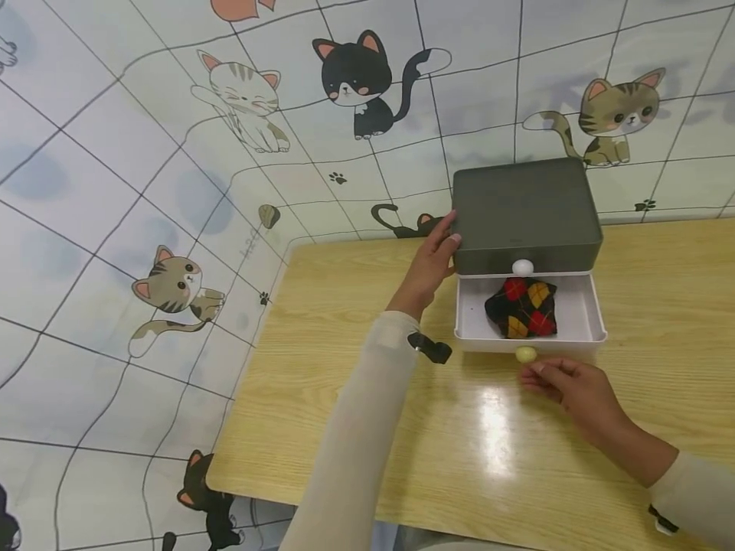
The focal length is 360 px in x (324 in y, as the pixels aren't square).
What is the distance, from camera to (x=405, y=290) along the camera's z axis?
51.2 centimetres

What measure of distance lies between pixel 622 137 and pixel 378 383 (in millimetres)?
573

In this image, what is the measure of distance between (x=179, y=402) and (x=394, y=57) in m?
0.655

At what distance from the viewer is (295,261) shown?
89.6 centimetres

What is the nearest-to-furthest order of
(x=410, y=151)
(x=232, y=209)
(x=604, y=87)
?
(x=604, y=87) < (x=410, y=151) < (x=232, y=209)

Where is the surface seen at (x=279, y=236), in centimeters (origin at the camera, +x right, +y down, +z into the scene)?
(-20.3, -10.0, 85.7)

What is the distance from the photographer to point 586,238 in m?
0.473

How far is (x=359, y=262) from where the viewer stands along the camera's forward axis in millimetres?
833

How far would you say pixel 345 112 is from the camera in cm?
57.9

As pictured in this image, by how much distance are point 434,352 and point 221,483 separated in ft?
1.469

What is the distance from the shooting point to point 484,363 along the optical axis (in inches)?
24.29

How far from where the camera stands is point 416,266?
51.3cm

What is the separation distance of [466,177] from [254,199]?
443mm

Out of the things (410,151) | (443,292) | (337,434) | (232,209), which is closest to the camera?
(337,434)

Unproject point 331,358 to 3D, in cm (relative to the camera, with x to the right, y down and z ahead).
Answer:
(-6.8, 17.9, 70.5)

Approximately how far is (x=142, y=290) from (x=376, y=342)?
351 millimetres

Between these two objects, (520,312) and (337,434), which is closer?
(337,434)

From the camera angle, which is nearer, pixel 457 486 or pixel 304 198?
pixel 457 486

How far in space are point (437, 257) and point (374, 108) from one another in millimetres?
286

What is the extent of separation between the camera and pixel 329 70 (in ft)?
1.729

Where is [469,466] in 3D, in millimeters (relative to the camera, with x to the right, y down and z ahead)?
(150, 311, 525)

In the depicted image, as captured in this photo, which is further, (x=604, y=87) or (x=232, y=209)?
(x=232, y=209)

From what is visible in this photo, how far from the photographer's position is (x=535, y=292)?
0.537 meters
